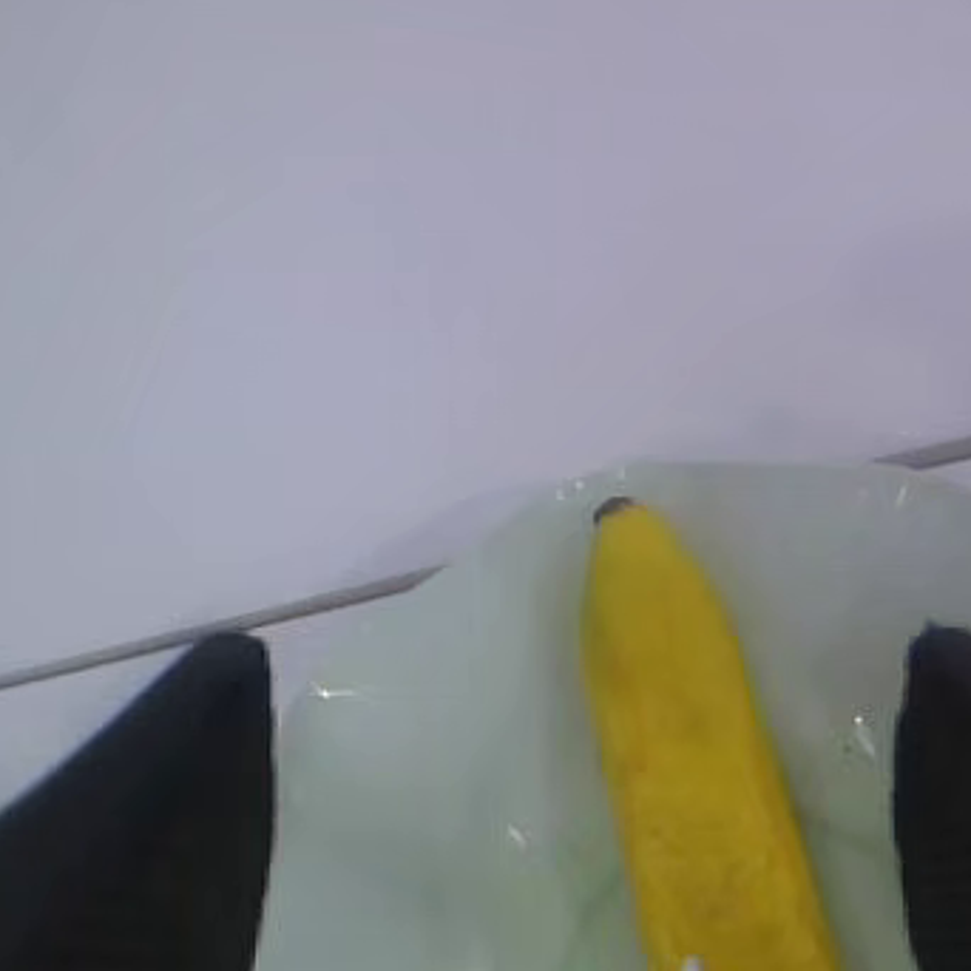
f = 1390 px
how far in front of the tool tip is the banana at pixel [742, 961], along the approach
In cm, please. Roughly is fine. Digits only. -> 11
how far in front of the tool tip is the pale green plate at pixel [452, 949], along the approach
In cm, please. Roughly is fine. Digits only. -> 14
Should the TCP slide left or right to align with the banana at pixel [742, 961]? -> right
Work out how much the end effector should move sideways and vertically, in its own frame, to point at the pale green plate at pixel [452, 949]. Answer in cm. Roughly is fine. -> left: 3, down: 16
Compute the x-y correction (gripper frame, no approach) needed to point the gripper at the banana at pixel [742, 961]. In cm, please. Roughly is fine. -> right: 3, down: 13
